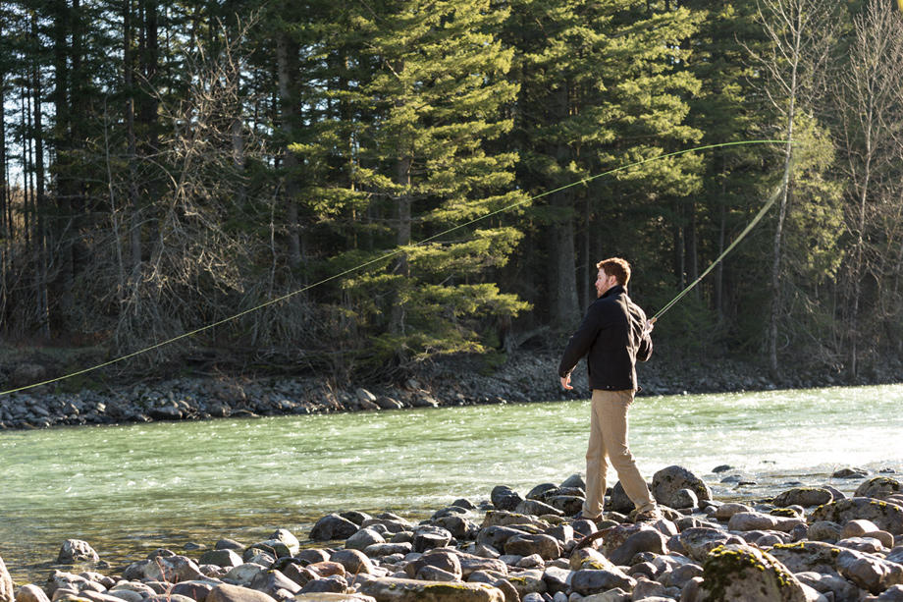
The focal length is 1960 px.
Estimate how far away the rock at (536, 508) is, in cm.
1271.1
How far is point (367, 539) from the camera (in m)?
11.309
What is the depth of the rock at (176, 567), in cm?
996.9
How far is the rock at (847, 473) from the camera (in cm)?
1585.9
